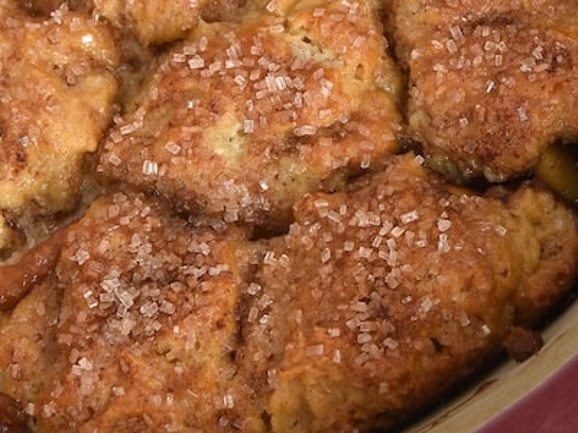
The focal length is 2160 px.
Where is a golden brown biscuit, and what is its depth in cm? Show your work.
Pixel: (399, 300)
Edges: (256, 381), (552, 198)
Span in pixels = √((552 − 256)² + (381 − 198)²) = 348 px
Physical span ≈ 7.2 cm
Depth = focal length × physical span ÷ span in pixels = 2160 × 7.2 ÷ 348 = 44.7 cm
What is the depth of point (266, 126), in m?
0.456
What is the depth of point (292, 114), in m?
0.456
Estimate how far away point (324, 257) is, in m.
0.447
